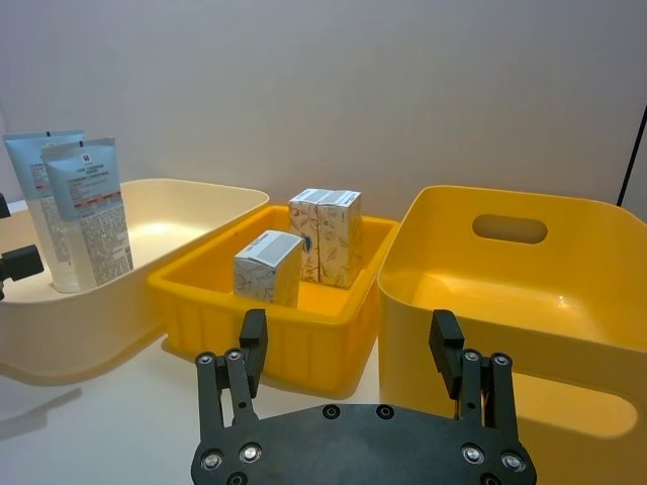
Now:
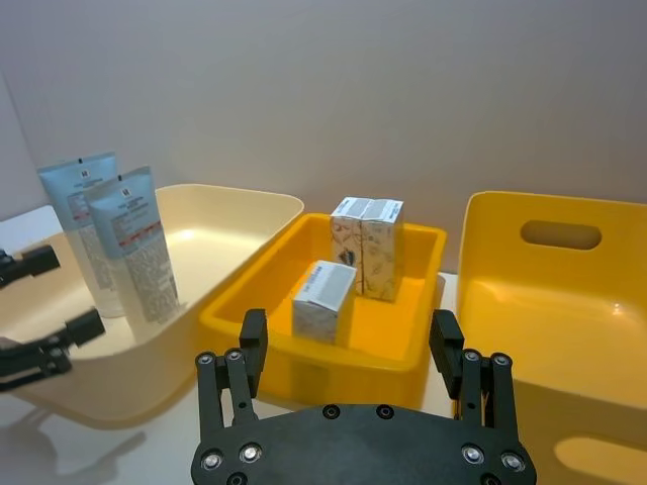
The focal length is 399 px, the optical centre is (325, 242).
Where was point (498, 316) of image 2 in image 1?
[448, 304]
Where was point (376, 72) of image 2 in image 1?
[338, 72]
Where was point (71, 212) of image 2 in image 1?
[33, 181]
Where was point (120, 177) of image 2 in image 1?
[82, 143]
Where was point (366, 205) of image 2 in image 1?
[325, 194]
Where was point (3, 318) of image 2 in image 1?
out of view
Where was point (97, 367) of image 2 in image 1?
[36, 313]
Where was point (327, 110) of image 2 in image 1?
[293, 107]
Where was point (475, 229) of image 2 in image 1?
[429, 222]
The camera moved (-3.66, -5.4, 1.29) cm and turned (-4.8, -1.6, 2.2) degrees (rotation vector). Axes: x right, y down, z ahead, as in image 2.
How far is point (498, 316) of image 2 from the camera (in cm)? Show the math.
In image 1: (448, 304)
Lens distortion: small
Without the rotation = (448, 304) rotated by (4.8, 1.6, -2.2) degrees = (461, 266)
Disparity in y = 266 - 316 = -50 px
Pixels from centre = 266 - 242 = 24 px
Depth = (focal length * move down - pixels from centre * move ahead) / disparity = (399 * (-5.4) - 24 * 1.29) / (-50) = (-2154.6 - 30.96) / (-50) = -2185.56 / (-50) = 43.7 cm
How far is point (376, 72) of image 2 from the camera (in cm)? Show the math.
In image 1: (338, 72)
Lens distortion: small
Without the rotation = (338, 72) rotated by (4.8, 1.6, -2.2) degrees = (342, 30)
Disparity in y = 30 - 72 = -42 px
Pixels from centre = 30 - 242 = -212 px
Depth = (focal length * move down - pixels from centre * move ahead) / disparity = (399 * (-5.4) - (-212) * 1.29) / (-42) = (-2154.6 - (-273.48)) / (-42) = -1881.12 / (-42) = 44.8 cm
